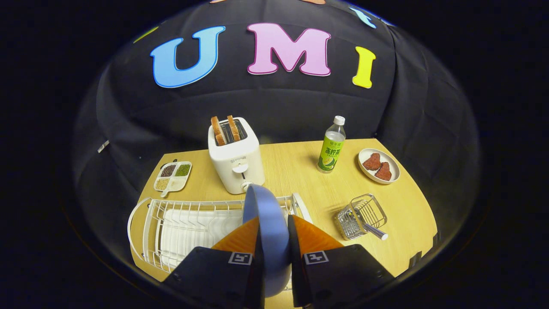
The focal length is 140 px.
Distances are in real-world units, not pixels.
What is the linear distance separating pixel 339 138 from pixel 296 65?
370 millimetres

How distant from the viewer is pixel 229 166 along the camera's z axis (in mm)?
301

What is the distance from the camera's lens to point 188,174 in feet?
1.370

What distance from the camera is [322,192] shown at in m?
0.400

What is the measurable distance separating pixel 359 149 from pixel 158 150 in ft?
3.236

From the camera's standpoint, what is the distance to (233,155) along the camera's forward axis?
290mm

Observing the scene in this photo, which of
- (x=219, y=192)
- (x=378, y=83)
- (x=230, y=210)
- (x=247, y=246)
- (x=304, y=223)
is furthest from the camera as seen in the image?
(x=378, y=83)

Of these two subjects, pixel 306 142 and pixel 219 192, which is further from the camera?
pixel 306 142

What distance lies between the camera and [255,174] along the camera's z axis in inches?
14.22

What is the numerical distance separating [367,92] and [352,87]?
0.428 feet

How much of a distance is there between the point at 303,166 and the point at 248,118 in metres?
0.311

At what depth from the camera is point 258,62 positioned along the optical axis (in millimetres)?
384

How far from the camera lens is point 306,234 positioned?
9.7 centimetres

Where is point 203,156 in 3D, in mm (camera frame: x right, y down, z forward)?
(-308, -17, 528)

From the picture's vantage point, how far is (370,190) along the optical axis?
0.389 meters

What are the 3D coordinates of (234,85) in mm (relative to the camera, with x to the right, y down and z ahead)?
(-160, -316, 430)

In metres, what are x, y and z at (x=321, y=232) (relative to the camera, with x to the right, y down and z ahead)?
(0.036, 0.069, 0.099)

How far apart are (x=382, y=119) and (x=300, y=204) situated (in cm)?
97.2

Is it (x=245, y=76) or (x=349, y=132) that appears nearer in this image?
(x=245, y=76)

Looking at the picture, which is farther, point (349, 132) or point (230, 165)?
point (349, 132)

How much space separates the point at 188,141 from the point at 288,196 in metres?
0.528

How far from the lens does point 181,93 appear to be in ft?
1.245

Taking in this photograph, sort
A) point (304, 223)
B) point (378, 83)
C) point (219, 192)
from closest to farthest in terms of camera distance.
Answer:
1. point (304, 223)
2. point (219, 192)
3. point (378, 83)
